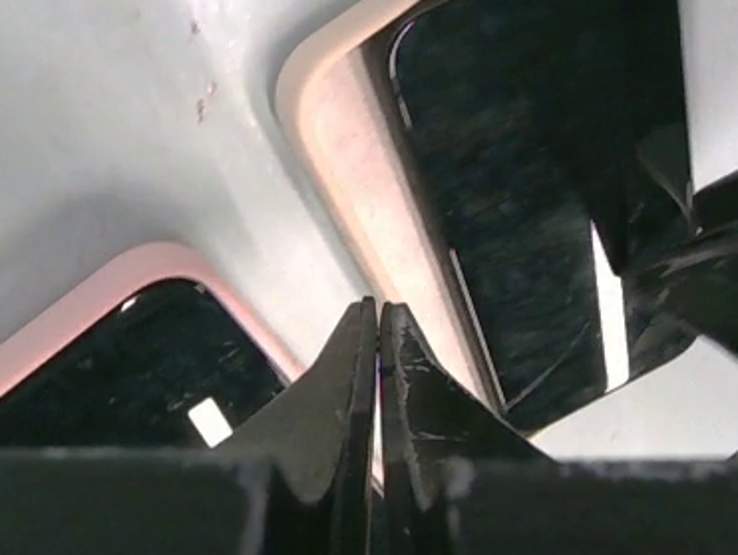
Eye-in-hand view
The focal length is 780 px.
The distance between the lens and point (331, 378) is 0.105 meters.
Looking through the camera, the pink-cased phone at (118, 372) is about 0.158 meters away.
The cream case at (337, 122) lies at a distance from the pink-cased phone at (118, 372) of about 0.069 meters.
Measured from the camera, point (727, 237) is 0.191 meters away.
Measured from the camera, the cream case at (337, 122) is 0.168 meters away.
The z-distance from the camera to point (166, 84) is 0.147 meters.
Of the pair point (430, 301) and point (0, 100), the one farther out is point (430, 301).
